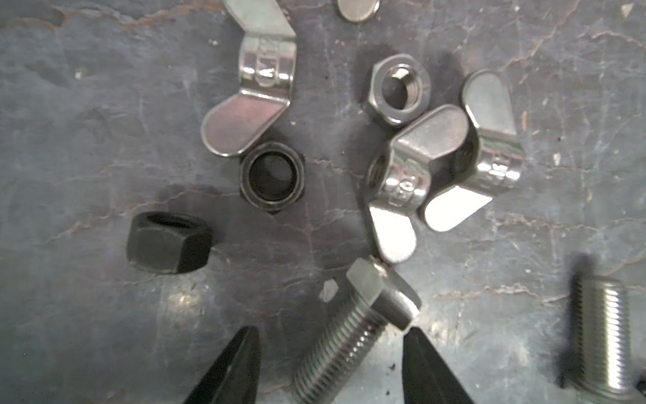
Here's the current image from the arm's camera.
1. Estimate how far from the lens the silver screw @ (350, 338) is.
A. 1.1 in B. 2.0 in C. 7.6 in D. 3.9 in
D. 3.9 in
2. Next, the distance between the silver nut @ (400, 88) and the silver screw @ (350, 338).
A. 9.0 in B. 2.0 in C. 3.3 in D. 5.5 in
C. 3.3 in
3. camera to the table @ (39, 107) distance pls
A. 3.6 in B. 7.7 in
A. 3.6 in
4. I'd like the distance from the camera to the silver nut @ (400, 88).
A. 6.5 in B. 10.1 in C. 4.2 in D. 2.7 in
C. 4.2 in
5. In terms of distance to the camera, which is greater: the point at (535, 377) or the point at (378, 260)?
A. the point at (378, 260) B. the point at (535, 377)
B. the point at (535, 377)
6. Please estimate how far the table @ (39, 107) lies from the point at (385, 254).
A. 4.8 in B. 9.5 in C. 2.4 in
A. 4.8 in
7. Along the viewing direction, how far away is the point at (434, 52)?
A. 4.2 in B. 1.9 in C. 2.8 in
A. 4.2 in
